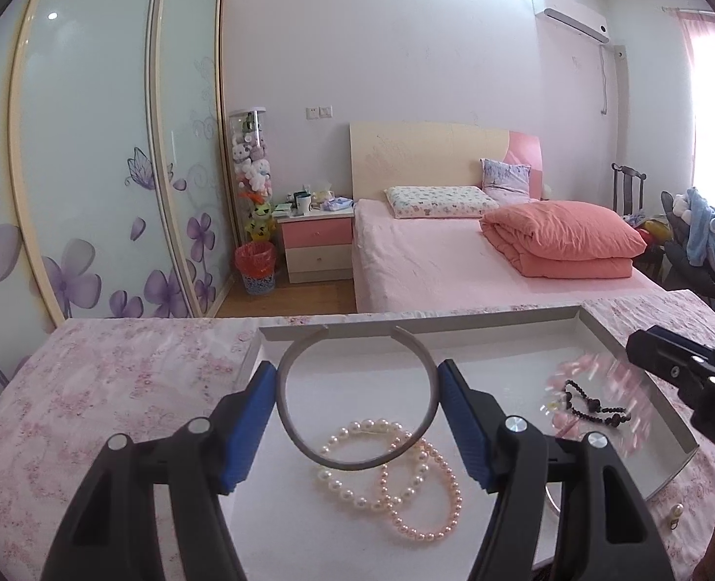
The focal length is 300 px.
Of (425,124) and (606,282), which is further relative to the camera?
(425,124)

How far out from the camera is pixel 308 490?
0.153 metres

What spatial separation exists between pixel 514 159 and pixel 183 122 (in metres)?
2.213

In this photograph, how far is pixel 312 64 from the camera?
1609 millimetres

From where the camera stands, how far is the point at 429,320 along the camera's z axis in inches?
10.11

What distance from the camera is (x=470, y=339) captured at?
0.260 m

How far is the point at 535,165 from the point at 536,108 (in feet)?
1.651

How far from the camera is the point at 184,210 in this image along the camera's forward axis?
1341 millimetres

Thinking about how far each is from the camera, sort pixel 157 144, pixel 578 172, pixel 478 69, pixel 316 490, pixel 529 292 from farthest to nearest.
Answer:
1. pixel 578 172
2. pixel 478 69
3. pixel 157 144
4. pixel 529 292
5. pixel 316 490

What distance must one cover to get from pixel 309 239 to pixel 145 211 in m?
1.012

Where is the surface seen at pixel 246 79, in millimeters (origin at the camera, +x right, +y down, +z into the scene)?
(-773, -1469, 1612)

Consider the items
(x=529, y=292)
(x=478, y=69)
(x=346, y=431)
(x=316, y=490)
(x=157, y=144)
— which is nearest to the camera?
(x=316, y=490)

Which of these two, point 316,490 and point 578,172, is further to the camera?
point 578,172

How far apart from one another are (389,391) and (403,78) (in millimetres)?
2142

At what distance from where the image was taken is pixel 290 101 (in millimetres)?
1728

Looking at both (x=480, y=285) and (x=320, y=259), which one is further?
(x=320, y=259)

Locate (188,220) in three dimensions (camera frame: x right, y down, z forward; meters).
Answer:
(-0.899, -0.372, 1.399)

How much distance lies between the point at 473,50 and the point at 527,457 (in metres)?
2.481

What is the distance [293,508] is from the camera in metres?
0.141

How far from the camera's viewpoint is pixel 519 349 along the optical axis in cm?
25.2

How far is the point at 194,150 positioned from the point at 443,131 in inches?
63.27

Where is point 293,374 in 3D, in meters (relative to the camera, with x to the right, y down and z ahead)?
(-0.054, 0.071, 0.243)

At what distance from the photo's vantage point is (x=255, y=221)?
74.11 inches
